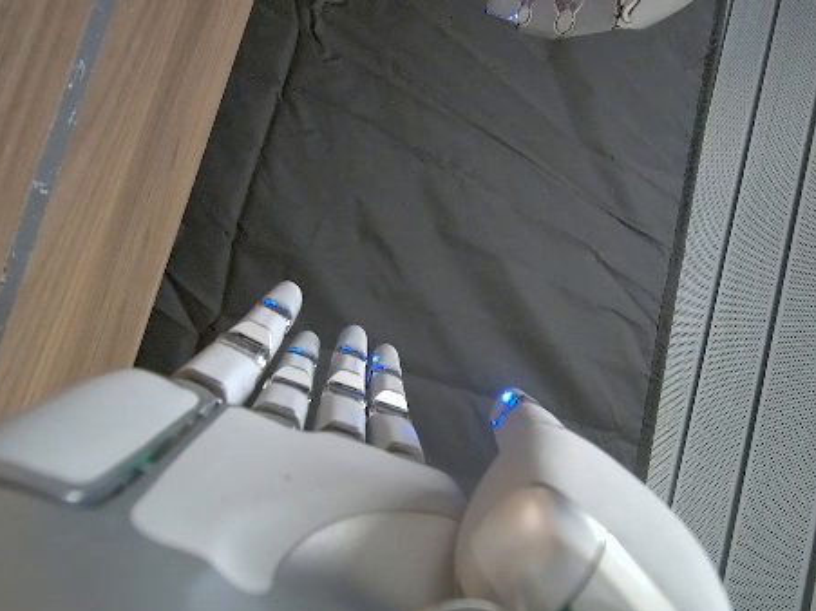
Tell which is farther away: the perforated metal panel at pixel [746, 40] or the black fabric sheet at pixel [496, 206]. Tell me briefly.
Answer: The perforated metal panel is further away.
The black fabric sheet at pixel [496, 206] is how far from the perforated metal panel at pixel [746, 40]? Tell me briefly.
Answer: Best guess: 147.2 centimetres.
